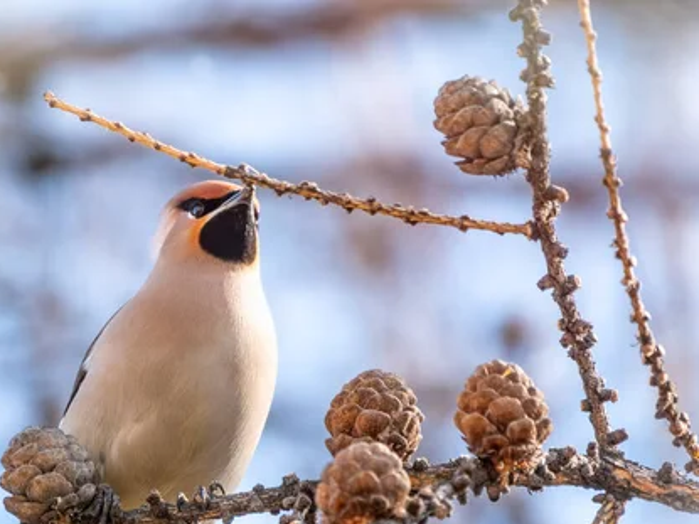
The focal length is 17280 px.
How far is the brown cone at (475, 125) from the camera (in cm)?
506.0
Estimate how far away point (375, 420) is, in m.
5.088
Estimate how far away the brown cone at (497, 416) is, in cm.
504.0
